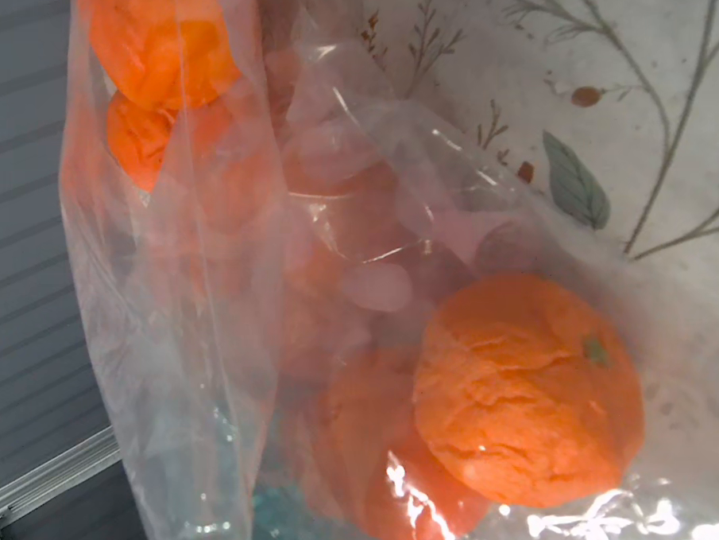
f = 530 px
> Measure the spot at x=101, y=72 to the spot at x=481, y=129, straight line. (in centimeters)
15.9
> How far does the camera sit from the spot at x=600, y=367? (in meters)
0.176
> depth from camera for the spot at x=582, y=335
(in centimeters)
17.8
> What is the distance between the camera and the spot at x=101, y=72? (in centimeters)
22.2
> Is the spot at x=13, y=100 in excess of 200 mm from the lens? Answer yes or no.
Yes
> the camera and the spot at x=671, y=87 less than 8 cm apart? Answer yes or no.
No
